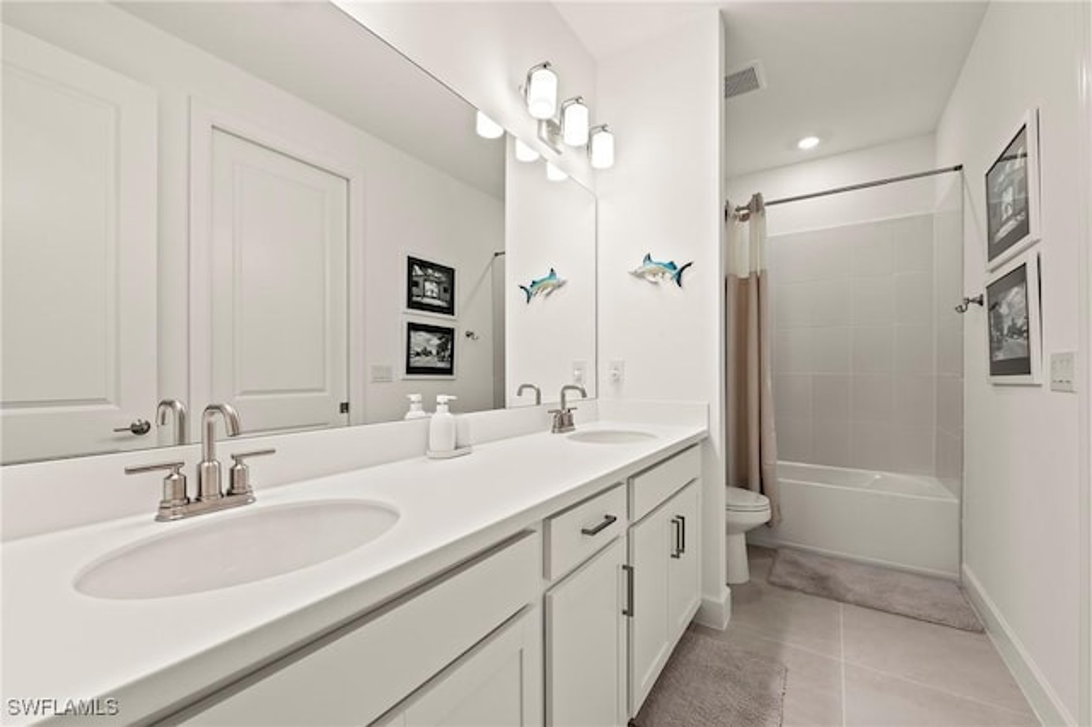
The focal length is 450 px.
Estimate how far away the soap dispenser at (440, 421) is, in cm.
124.3
